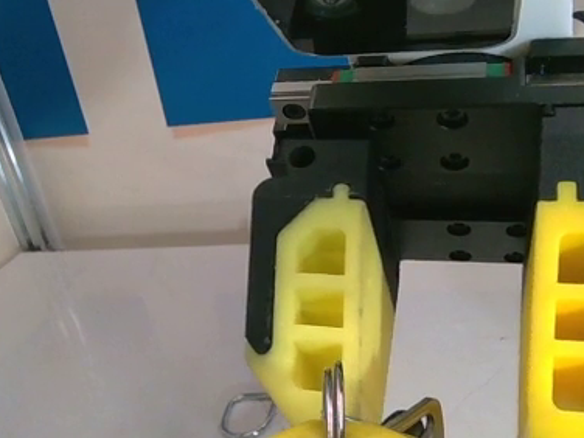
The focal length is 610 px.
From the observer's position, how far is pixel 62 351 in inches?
22.92

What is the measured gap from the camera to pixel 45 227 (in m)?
0.867

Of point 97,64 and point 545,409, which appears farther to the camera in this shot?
point 97,64

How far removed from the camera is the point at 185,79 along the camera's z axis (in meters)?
0.735

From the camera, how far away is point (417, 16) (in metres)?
0.104

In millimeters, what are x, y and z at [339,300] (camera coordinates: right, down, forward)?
(10, 17, 127)

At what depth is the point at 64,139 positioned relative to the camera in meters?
0.811

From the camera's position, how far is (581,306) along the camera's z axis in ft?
0.366

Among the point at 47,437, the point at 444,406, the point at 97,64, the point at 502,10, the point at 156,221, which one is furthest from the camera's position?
the point at 156,221

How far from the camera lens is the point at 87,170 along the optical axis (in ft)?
2.700

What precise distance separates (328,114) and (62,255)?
2.327 ft

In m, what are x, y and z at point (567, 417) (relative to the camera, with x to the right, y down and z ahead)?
(0.051, 0.036, 0.108)

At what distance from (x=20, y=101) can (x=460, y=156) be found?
776 mm

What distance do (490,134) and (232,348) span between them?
436mm

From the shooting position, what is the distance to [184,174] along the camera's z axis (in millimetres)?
789

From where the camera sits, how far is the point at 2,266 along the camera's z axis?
0.827 meters

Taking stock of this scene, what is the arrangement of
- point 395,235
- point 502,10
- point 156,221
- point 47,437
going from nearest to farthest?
point 502,10 → point 395,235 → point 47,437 → point 156,221

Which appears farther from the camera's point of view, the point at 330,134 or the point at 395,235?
the point at 395,235

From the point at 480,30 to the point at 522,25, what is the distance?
0.031 m

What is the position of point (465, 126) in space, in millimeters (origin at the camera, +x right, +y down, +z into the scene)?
(38, -20, 133)

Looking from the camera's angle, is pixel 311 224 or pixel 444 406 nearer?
pixel 311 224

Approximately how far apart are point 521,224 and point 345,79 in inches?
2.39
